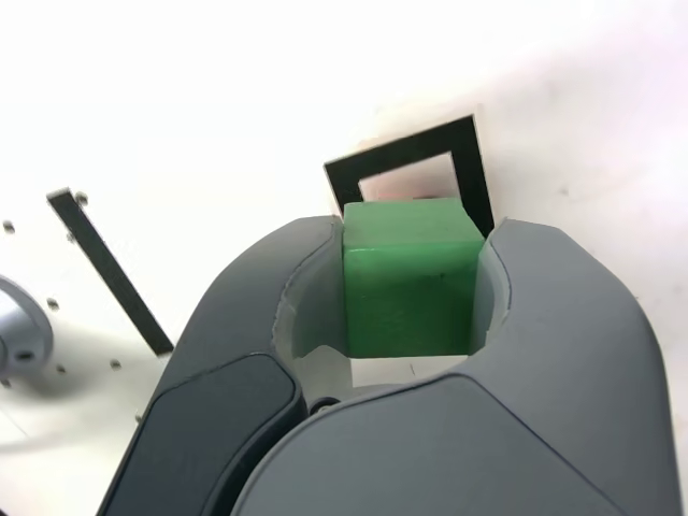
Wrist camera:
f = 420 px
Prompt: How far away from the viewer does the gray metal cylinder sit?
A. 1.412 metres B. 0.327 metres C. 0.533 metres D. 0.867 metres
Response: B. 0.327 metres

